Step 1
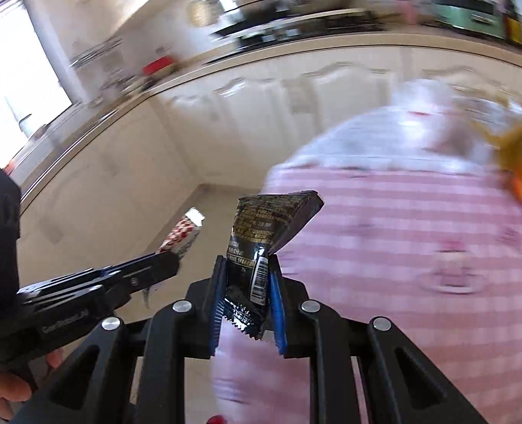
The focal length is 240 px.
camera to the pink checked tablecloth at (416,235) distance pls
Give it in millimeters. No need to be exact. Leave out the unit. 170
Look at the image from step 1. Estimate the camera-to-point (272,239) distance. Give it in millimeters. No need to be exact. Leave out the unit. 121
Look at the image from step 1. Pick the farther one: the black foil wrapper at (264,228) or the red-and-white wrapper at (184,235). red-and-white wrapper
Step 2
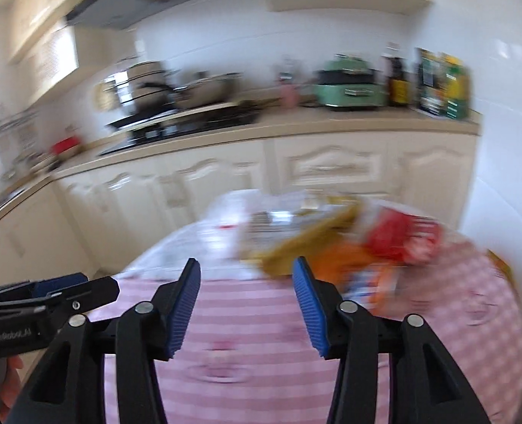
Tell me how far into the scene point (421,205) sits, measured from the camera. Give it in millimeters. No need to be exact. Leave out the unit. 751
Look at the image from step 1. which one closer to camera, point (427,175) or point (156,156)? point (427,175)
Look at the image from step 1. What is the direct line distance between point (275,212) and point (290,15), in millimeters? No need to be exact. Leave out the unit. 967
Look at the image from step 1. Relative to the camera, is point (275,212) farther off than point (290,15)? No.
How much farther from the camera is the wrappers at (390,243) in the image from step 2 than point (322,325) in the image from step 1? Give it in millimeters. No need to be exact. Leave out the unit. 178
